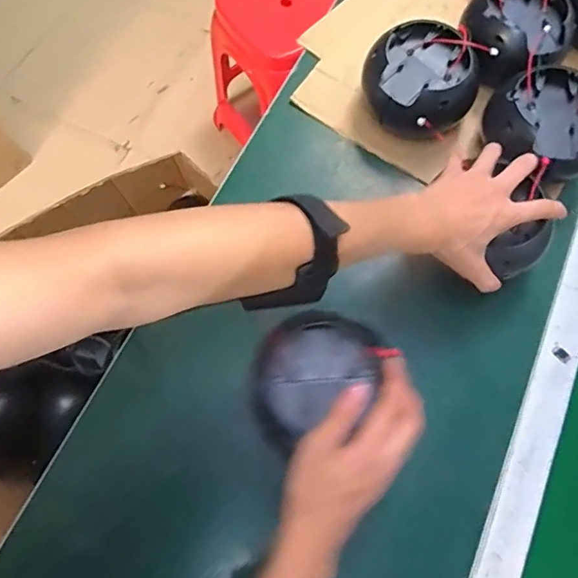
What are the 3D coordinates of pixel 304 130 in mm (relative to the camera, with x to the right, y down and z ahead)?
(19, -198, 595)

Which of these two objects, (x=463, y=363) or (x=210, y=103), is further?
(x=210, y=103)

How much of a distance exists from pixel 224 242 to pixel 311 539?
0.238 m

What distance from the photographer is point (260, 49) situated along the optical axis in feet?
3.559

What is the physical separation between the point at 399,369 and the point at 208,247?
0.235m

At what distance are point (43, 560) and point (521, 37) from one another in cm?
72.7

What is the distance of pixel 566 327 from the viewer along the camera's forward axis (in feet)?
1.700

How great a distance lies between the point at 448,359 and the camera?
52.1 cm

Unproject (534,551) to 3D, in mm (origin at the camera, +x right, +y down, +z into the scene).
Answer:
(333, 352, 688)

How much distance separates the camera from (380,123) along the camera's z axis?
1.865ft

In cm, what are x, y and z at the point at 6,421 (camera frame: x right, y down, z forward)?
(-45.9, 21.1, 84.7)

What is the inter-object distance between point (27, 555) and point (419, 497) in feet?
1.200

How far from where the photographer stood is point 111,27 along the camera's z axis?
1.589 m

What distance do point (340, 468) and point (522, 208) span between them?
0.903 ft

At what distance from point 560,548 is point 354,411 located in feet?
1.483

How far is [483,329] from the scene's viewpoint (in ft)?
1.720

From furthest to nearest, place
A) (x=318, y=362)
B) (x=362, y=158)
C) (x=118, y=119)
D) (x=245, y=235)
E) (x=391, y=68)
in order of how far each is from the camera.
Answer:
(x=118, y=119)
(x=362, y=158)
(x=391, y=68)
(x=318, y=362)
(x=245, y=235)

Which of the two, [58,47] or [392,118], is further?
[58,47]

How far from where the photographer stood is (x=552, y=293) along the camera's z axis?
533mm

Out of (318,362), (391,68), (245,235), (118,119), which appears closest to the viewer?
(245,235)

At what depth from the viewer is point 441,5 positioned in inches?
24.60

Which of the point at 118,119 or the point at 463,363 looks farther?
the point at 118,119

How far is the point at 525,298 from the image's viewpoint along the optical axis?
0.529m
